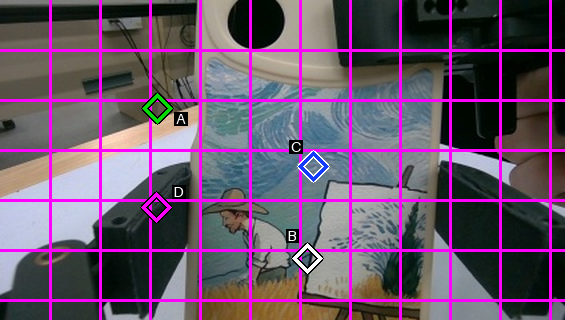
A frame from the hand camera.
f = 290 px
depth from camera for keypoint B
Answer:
Roughly 8.5 cm from the viewpoint.
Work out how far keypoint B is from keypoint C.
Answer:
My estimate is 2.7 cm.
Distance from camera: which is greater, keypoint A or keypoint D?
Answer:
Keypoint A, by depth.
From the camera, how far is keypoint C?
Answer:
8.3 cm, roughly.
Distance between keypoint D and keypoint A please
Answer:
About 171.9 cm, straight-line.
